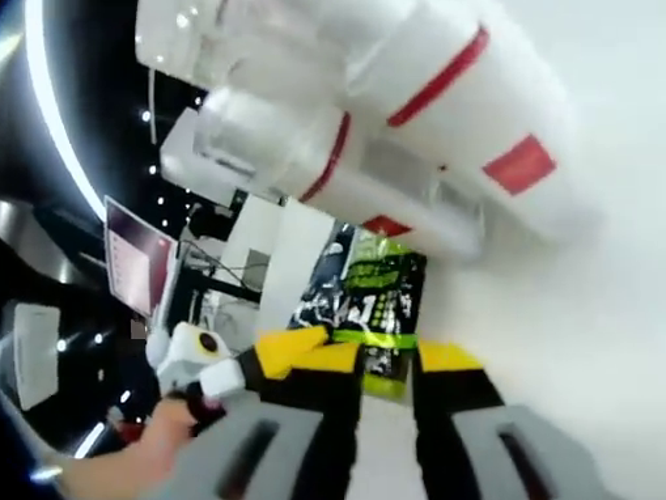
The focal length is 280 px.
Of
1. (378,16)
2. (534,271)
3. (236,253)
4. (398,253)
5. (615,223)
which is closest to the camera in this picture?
(378,16)

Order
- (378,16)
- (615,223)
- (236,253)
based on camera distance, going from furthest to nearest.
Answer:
(236,253)
(615,223)
(378,16)

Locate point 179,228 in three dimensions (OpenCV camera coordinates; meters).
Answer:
(-2.947, -0.321, 4.642)

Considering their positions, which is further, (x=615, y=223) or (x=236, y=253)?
(x=236, y=253)

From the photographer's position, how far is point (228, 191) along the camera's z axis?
175.57 inches

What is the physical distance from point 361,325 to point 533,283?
0.092 m

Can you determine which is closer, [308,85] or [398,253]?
[308,85]

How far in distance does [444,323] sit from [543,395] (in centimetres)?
5.9

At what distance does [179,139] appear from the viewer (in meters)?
4.011

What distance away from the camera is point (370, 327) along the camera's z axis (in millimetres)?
142

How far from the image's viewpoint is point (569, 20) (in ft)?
0.230

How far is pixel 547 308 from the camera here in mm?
74

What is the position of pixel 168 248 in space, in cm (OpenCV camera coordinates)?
(-37.6, 0.6, 54.0)

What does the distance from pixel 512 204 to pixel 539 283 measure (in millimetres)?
45

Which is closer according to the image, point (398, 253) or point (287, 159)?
point (287, 159)

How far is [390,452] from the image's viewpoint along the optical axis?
0.117 m

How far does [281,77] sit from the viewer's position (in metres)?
0.065

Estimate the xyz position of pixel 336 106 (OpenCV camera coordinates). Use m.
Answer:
(0.000, -0.042, 0.073)

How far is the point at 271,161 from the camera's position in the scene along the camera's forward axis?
0.254 feet

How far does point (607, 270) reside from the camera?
0.181 ft

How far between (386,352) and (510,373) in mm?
64

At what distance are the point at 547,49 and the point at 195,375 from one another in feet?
1.109

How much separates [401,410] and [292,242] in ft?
1.032
